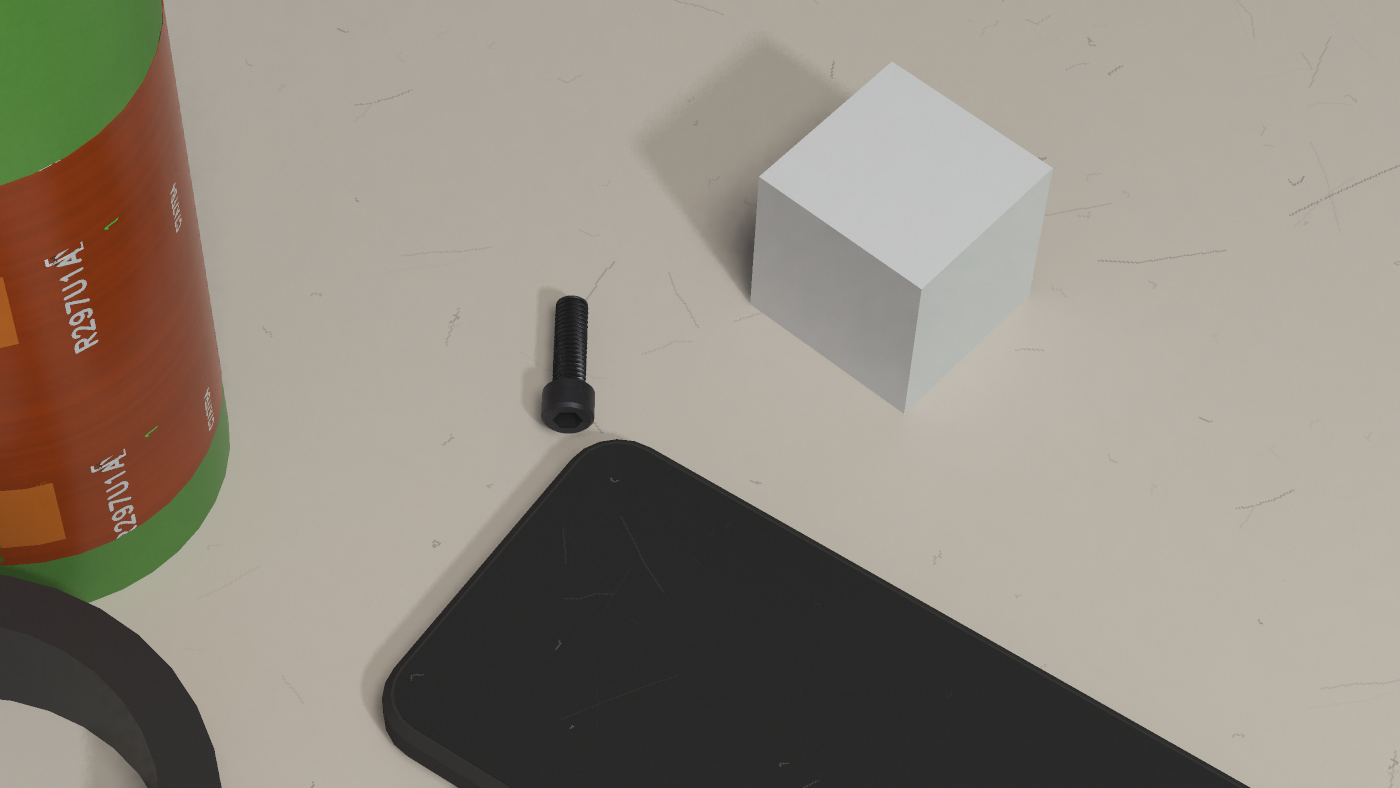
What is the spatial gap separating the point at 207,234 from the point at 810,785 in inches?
6.27

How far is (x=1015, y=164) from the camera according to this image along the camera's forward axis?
0.550 meters

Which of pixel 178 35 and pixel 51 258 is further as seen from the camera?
pixel 178 35

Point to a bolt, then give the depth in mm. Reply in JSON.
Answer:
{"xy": [569, 371], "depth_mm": 557}

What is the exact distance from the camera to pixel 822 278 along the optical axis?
55.4 cm

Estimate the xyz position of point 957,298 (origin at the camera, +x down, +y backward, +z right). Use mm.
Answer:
(-17, -550, 45)

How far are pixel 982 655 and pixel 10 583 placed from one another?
15.8 cm

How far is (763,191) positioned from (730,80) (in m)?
0.064

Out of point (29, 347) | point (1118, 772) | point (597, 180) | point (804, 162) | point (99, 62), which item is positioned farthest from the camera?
point (597, 180)

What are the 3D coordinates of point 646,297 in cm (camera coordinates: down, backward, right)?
(-1.8, -57.7, -1.0)

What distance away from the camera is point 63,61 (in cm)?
43.7

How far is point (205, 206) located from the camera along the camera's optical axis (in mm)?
586

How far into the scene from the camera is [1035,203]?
1.817 feet

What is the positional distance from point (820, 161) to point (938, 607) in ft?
0.261

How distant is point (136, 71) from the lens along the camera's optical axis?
45.6cm

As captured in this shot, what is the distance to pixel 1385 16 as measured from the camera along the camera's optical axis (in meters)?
0.623

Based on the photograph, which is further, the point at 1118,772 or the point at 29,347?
the point at 1118,772

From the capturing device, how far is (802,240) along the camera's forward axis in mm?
550
